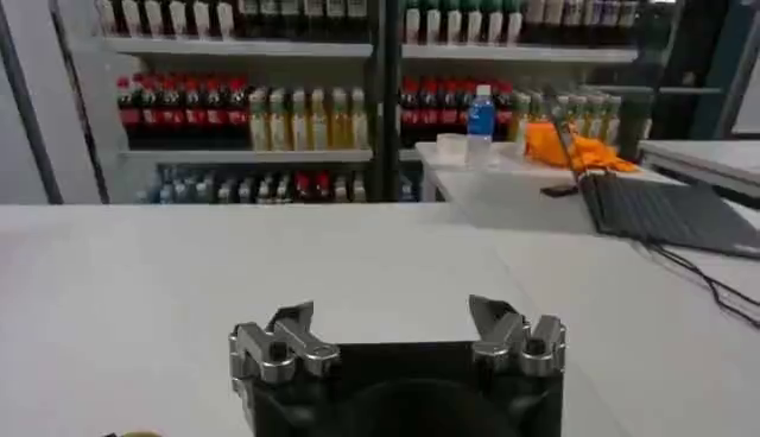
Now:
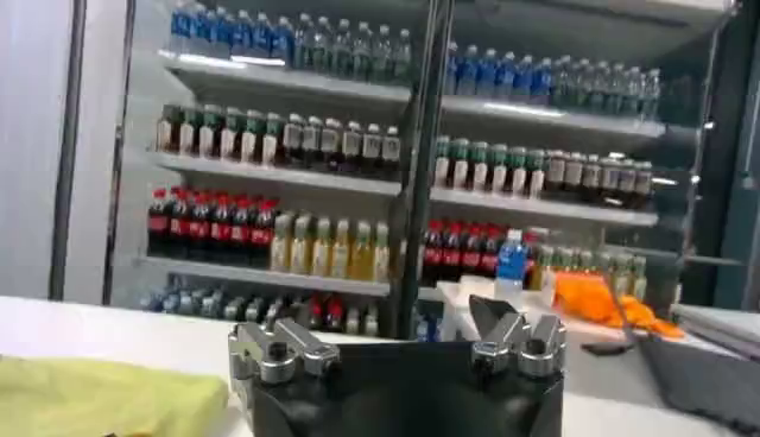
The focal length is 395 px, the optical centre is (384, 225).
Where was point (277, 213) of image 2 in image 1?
[249, 90]
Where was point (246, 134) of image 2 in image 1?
[197, 5]
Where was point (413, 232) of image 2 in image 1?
[389, 94]
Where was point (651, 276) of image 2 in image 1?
[626, 113]
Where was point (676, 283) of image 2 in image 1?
[647, 119]
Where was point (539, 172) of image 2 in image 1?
[517, 15]
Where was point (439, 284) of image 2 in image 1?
[418, 146]
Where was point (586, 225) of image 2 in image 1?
[565, 67]
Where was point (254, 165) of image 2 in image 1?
[214, 40]
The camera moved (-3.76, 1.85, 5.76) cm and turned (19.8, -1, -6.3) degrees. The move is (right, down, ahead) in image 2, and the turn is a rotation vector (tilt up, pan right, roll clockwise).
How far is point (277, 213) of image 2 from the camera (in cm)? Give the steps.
In image 1: (249, 90)
Lens distortion: small
Corrected for the turn = (249, 90) rotated by (-19.8, 1, 6.3) degrees = (272, 219)
Disparity in y = 219 - 213 = 6 px, too small to triangulate
Depth ≈ 148.8 cm
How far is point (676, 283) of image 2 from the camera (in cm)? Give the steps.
In image 1: (647, 119)
Lens distortion: small
Corrected for the turn = (647, 119) rotated by (-19.8, 1, 6.3) degrees = (654, 287)
Disparity in x = 654 - 676 = -22 px
Pixels from centre = 654 - 384 = 270 px
Depth = (focal length × move right - pixels from centre × move ahead) / disparity = (395 × (-3.76) - 270 × 5.76) / (-22) = (-1485.2 - 1555.2) / (-22) = -3040.4 / (-22) = 138.2 cm
